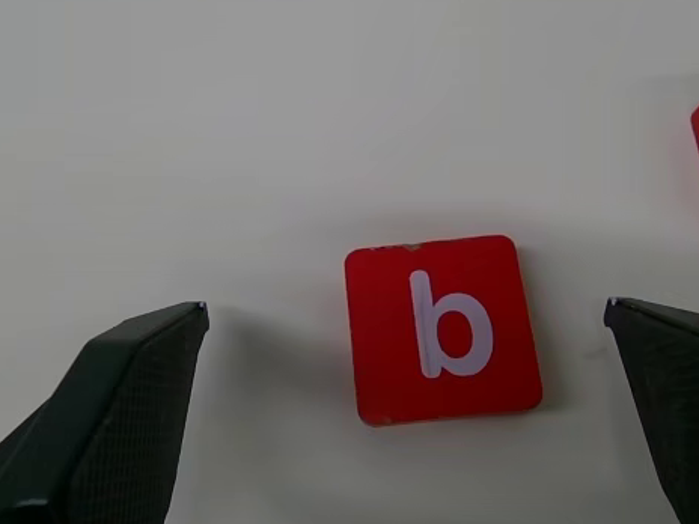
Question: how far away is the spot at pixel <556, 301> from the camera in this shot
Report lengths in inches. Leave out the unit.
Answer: 4.5

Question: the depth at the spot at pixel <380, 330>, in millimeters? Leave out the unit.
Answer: 101

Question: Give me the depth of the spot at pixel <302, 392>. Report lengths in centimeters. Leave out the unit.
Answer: 10.9

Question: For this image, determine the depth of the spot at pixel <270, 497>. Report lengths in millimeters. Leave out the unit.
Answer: 100

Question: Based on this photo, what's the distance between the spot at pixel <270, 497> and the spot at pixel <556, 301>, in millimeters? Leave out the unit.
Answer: 63

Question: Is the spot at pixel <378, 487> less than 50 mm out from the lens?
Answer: no

